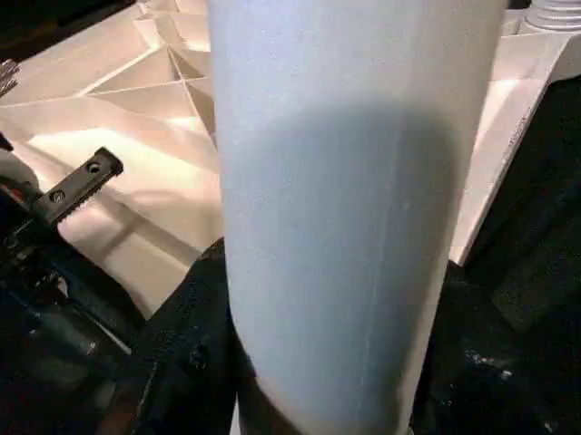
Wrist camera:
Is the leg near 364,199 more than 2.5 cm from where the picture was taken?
yes
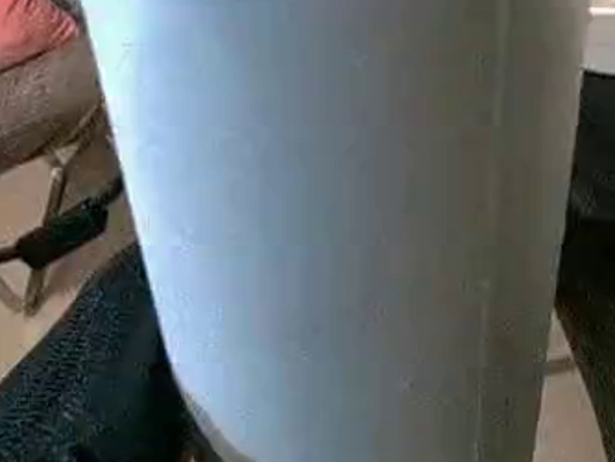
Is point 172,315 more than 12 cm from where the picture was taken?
no
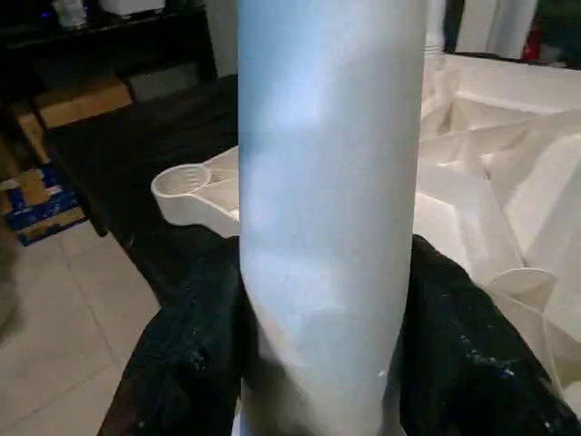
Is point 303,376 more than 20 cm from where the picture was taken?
no
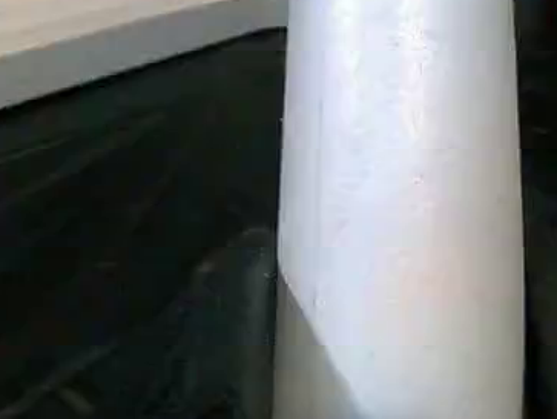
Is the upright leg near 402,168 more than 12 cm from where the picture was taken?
no
